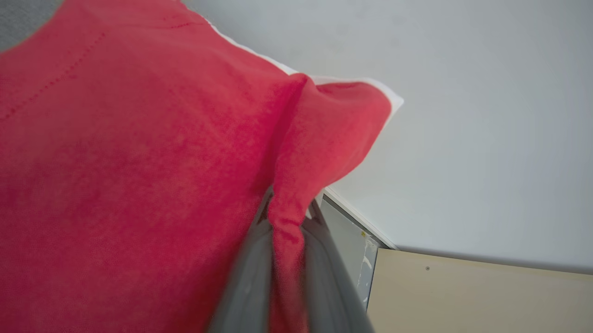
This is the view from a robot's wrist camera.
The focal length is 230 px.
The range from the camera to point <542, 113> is 28.9 cm.
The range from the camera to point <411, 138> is 40.7 cm.
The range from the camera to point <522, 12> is 22.0 cm.
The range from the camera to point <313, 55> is 34.0 cm.
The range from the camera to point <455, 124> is 35.5 cm.
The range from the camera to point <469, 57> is 27.5 cm.
